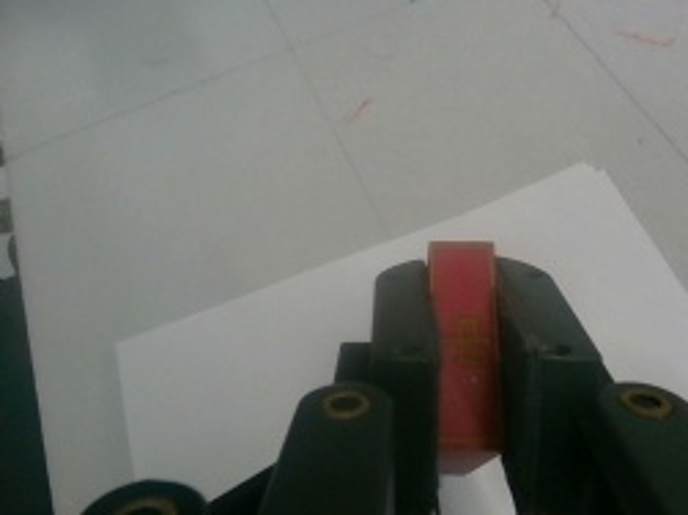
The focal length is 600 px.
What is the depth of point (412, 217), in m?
0.18
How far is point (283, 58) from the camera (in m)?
0.21
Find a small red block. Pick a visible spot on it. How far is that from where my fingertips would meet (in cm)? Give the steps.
Where the fingertips would meet: pixel (451, 310), depth ≈ 11.2 cm
Small red block: pixel (461, 346), depth ≈ 9.4 cm
Forward = object depth − fingertip depth = 9.4 − 11.2 = -1.8 cm
Right of the fingertips ≈ 0.0 cm
Down from the fingertips ≈ 0.5 cm
Distance = √(forward² + right² + down²) = √((-1.8)² + 0.0² + 0.5²) = 1.9 cm
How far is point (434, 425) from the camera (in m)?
0.08
